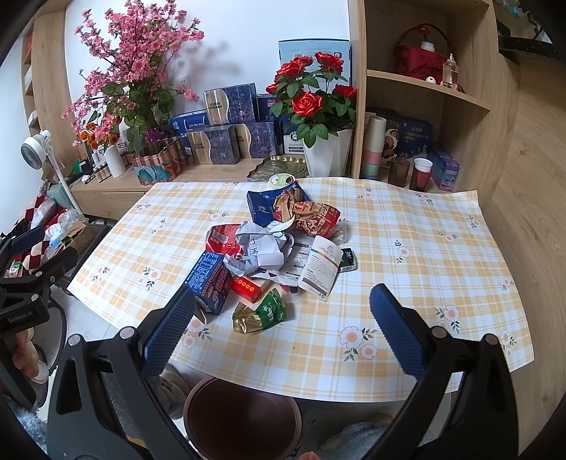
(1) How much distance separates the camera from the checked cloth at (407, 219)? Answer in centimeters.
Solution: about 50.7 centimeters
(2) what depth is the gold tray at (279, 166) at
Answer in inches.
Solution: about 32.6 inches
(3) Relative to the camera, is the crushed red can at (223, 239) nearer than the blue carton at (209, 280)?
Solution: no
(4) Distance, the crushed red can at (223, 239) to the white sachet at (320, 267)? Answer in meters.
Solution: about 0.213 meters
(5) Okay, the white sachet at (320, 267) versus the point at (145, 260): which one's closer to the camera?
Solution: the white sachet at (320, 267)
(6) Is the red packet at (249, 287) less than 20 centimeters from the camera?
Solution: no
